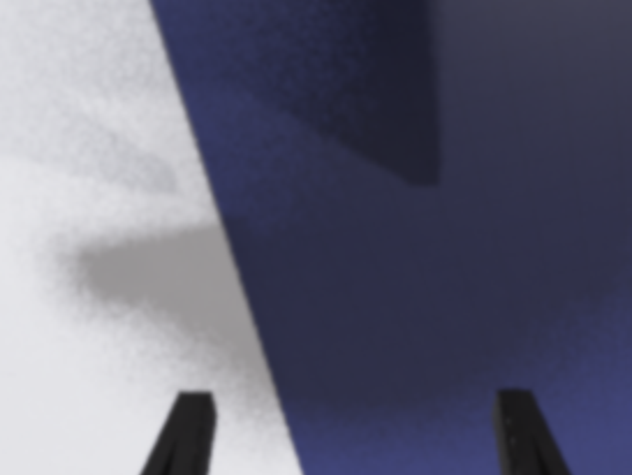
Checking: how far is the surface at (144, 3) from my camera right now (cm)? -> 11.5 centimeters
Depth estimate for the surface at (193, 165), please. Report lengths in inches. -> 5.6 inches
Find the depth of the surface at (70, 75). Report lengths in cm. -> 12.7 centimeters
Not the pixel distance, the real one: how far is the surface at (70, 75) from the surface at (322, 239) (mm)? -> 63 millimeters
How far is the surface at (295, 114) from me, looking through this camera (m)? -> 0.134 meters
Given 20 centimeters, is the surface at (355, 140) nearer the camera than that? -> yes
